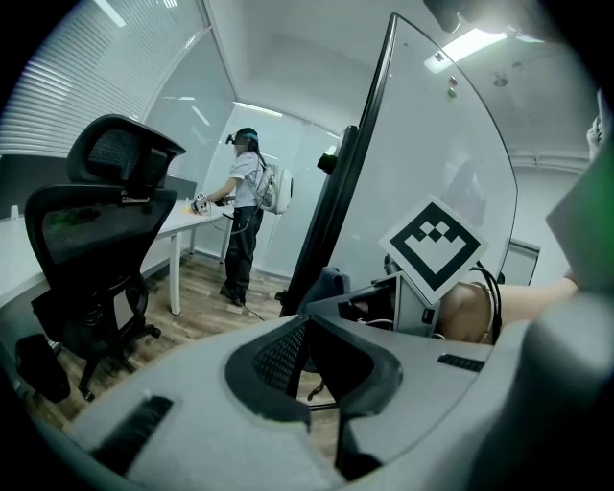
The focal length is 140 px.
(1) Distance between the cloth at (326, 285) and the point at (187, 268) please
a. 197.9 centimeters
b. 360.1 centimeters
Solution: a
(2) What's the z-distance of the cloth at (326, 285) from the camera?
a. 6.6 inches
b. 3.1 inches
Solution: a
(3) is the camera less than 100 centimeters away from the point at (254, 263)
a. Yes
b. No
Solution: b
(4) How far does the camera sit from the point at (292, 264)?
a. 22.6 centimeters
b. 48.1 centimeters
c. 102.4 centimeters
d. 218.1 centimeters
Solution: d
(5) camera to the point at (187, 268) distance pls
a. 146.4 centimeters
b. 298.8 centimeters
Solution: a
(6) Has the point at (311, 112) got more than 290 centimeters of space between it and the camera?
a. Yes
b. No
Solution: b
